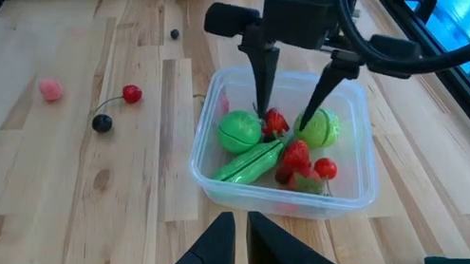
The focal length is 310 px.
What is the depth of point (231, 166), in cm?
35.4
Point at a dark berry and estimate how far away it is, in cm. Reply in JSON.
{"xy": [101, 122], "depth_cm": 39.5}
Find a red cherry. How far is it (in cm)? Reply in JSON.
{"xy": [130, 91], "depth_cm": 42.7}
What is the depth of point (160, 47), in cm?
51.2
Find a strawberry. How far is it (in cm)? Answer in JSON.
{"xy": [276, 127], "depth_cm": 38.2}
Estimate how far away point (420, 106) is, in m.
0.450
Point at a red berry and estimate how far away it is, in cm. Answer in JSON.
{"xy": [325, 164], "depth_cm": 34.9}
